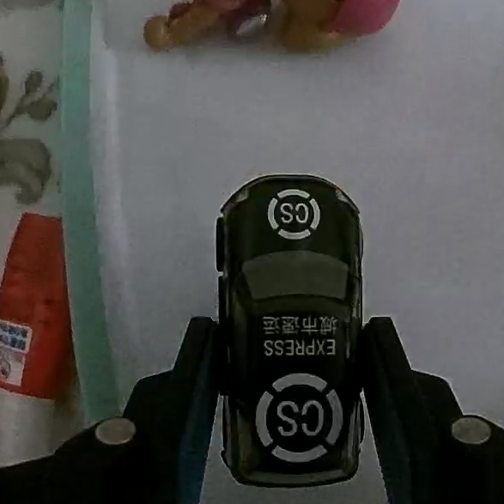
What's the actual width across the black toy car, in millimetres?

29

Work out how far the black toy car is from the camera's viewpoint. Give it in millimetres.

110

